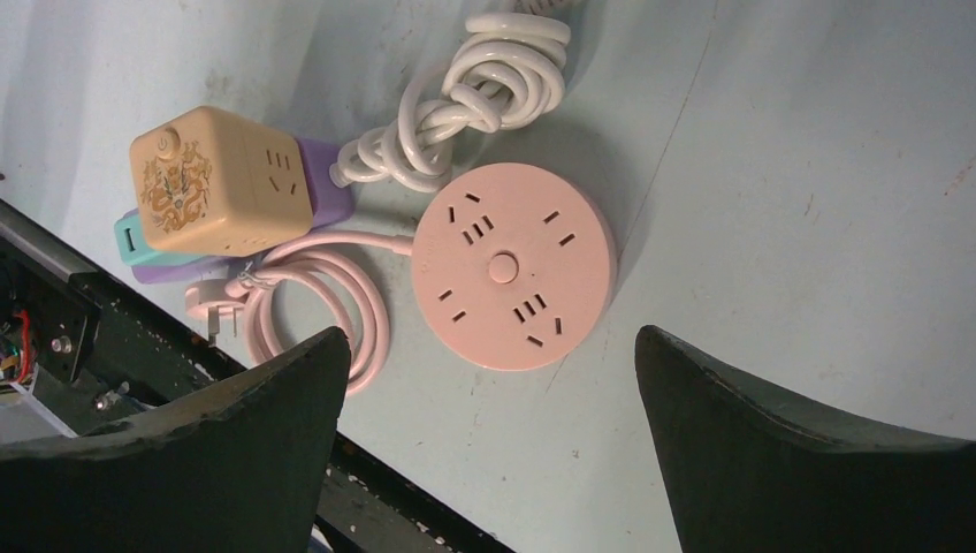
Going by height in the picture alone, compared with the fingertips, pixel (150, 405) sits lower.
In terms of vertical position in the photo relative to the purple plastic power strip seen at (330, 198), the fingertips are further down.
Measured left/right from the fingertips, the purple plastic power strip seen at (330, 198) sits 0.090m left.
